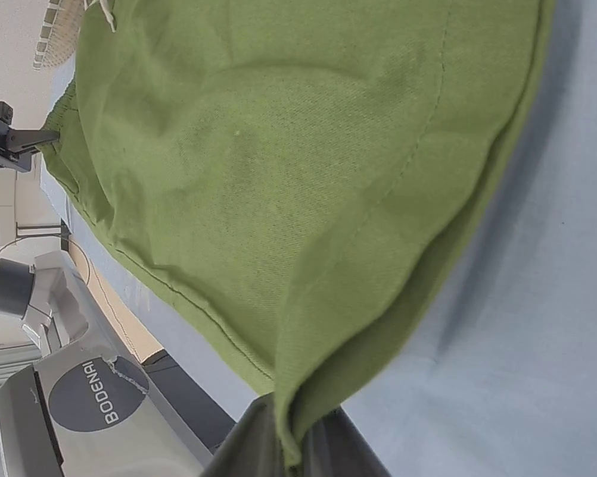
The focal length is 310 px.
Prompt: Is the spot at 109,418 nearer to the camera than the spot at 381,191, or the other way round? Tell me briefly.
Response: The spot at 381,191, by the look of it.

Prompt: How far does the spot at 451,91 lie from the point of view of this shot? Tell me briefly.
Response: Approximately 3.0 inches.

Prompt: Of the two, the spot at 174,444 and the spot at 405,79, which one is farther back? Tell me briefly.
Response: It would be the spot at 174,444.

